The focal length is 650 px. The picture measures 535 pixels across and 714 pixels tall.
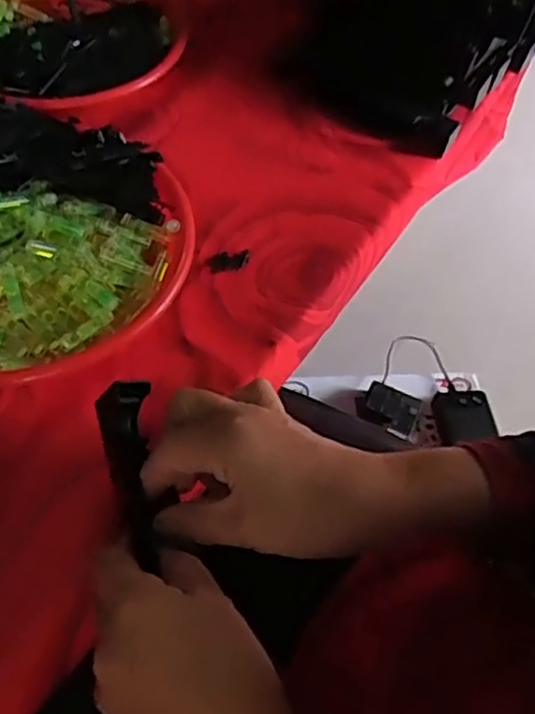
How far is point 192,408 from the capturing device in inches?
13.75

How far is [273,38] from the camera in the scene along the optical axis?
657 mm

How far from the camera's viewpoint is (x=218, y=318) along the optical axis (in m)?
0.481

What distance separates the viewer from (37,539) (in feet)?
1.317

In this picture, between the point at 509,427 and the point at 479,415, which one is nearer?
the point at 479,415

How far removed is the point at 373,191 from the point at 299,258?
0.105 meters

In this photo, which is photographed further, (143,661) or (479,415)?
(479,415)

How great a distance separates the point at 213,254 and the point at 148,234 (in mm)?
54

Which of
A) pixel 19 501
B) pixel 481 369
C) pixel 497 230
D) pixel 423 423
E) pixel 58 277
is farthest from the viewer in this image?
pixel 481 369

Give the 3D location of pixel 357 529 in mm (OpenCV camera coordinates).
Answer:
(42, 80, 312)

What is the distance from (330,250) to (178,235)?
0.399 feet

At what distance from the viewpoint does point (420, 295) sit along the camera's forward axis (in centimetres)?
167.6

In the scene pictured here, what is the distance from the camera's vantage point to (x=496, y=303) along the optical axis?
170.6 cm

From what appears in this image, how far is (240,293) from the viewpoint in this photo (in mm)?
500

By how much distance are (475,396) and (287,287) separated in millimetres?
508

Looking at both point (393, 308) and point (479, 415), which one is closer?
point (479, 415)

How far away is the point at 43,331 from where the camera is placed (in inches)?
17.51

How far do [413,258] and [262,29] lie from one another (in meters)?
1.039

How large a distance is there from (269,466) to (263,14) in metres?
0.525

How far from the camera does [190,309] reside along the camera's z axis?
0.479 metres

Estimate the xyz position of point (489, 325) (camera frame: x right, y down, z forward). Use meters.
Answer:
(0.576, -0.083, 1.726)

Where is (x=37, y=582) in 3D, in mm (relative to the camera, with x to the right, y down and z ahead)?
(-140, 136, 396)

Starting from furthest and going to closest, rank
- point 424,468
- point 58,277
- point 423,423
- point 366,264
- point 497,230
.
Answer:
point 497,230, point 423,423, point 366,264, point 58,277, point 424,468
